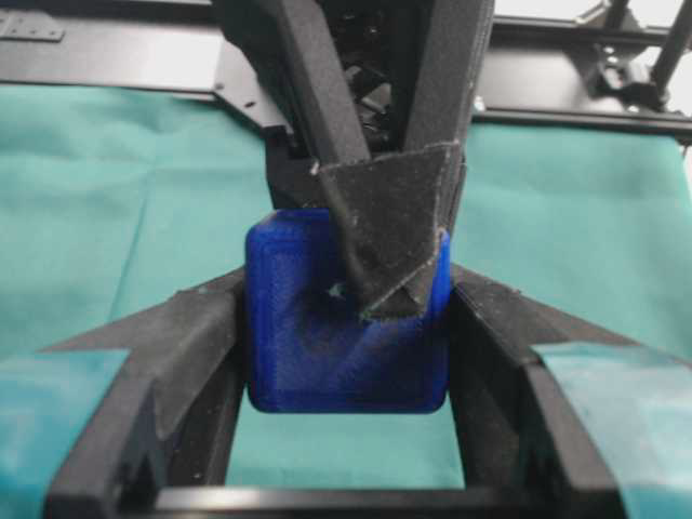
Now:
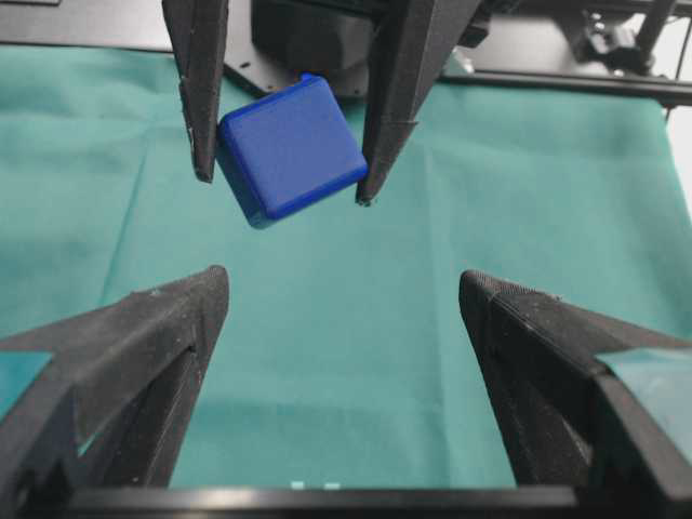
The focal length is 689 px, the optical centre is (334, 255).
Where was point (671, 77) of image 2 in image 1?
[688, 113]
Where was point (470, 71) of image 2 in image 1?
[482, 109]
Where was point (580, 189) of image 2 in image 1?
[596, 233]
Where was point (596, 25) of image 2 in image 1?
[609, 59]
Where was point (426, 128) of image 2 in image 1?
hidden
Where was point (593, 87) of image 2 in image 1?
[607, 124]
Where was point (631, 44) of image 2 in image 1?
[646, 79]
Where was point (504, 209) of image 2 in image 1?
[518, 254]
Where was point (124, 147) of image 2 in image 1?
[126, 191]
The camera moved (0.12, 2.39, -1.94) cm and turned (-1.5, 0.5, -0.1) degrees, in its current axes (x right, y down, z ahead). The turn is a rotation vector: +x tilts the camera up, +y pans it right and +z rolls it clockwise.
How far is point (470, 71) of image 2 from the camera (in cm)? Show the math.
In image 1: (482, 109)
Lens distortion: small
Corrected for the turn = (482, 109) rotated by (1.5, -0.5, 0.1) degrees = (477, 91)
Parallax in y = 91 - 71 = 20 px
Pixels from centre = 91 - 255 = -164 px
Depth = (focal length * move down - pixels from centre * move ahead) / parallax = (689 * 2.39 - (-164) * (-1.94)) / 20 = (1646.71 - 318.16) / 20 = 1328.55 / 20 = 66.4 cm
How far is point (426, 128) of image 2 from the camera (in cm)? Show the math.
In image 1: hidden, so can't triangulate
Depth ~ 62.2 cm
